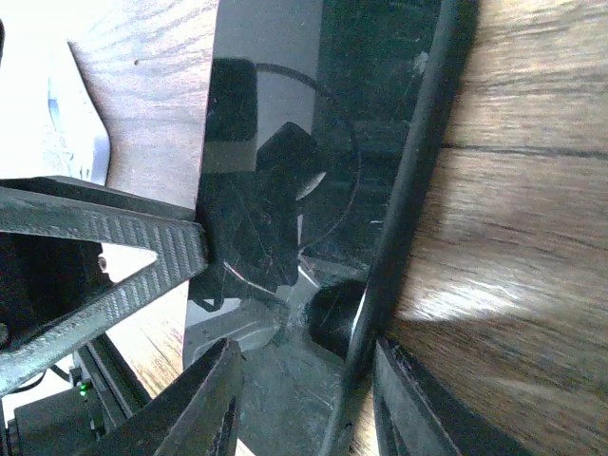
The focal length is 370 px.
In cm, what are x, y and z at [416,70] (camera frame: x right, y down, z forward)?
(2.2, -3.1, 7.2)

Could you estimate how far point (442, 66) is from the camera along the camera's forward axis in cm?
7.0

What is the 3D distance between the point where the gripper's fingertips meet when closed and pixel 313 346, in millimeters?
5

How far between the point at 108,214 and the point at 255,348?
63 millimetres

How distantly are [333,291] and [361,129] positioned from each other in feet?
0.131

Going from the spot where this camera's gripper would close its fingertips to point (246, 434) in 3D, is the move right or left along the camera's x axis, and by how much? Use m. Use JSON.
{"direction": "left", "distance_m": 0.021}

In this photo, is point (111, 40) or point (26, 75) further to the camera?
point (26, 75)

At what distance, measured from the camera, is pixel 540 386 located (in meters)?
0.071

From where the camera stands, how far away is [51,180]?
5.57 inches

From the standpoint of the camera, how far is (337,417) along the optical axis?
9.7cm

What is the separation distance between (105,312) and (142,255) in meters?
0.126

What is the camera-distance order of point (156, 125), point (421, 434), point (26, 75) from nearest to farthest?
1. point (421, 434)
2. point (156, 125)
3. point (26, 75)

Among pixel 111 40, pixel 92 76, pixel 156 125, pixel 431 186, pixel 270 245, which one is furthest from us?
pixel 92 76

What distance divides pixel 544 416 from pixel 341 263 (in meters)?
0.051

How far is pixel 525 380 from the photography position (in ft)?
0.240

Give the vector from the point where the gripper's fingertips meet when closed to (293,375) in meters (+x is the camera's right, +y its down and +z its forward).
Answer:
(-0.004, 0.008, 0.012)

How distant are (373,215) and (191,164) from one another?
11.2cm

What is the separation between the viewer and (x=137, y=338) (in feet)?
0.855

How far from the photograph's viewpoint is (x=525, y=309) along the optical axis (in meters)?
0.072

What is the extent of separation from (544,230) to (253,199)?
7.6 centimetres

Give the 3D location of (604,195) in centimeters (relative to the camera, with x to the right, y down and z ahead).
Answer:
(5.0, -0.5, 6.1)

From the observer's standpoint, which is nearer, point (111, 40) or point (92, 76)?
point (111, 40)

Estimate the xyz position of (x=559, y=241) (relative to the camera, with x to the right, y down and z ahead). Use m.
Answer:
(0.047, 0.003, 0.066)

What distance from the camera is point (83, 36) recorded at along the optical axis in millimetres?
279

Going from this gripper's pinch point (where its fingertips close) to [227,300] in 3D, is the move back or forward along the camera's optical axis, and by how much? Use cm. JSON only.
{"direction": "forward", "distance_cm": 3.4}

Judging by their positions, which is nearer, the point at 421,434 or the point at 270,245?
the point at 421,434

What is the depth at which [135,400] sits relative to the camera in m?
0.301
